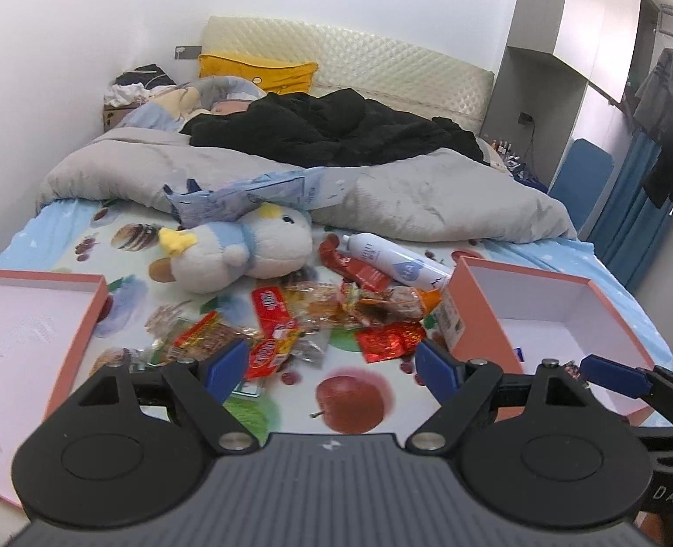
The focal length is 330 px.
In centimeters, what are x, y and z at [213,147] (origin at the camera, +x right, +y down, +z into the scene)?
(-30.4, -31.1, 72.7)

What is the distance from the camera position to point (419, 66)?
5.450 ft

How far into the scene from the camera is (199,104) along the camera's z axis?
116.4cm

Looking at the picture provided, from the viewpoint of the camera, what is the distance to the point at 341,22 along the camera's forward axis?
1.526 meters

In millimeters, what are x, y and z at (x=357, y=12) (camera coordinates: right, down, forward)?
(128, -1554, 1493)

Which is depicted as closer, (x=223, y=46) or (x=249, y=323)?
(x=249, y=323)

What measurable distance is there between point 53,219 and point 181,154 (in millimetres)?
346

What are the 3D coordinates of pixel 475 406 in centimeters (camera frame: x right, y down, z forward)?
(3.6, 3.4, 7.4)

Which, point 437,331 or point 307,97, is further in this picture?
point 307,97

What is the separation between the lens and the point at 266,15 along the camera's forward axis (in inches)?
57.43

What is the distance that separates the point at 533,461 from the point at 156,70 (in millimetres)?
2209

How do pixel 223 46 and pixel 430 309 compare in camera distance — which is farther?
pixel 223 46

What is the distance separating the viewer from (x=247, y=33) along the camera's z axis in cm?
144.6

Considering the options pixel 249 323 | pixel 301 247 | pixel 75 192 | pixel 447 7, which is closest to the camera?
pixel 249 323

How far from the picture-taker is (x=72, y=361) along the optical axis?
0.949ft

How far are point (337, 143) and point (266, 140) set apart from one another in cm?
17.3

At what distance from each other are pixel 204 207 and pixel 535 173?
2228mm

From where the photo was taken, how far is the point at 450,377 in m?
0.108

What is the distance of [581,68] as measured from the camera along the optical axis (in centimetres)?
123.6

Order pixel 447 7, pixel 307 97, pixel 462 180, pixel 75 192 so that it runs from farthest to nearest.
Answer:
pixel 447 7 → pixel 307 97 → pixel 462 180 → pixel 75 192

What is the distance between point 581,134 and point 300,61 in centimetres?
181.4

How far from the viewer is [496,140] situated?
1.973 metres

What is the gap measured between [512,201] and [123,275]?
900 mm
